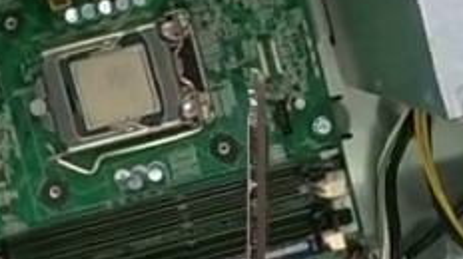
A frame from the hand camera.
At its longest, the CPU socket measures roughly 66 mm.
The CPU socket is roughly 46 mm across.
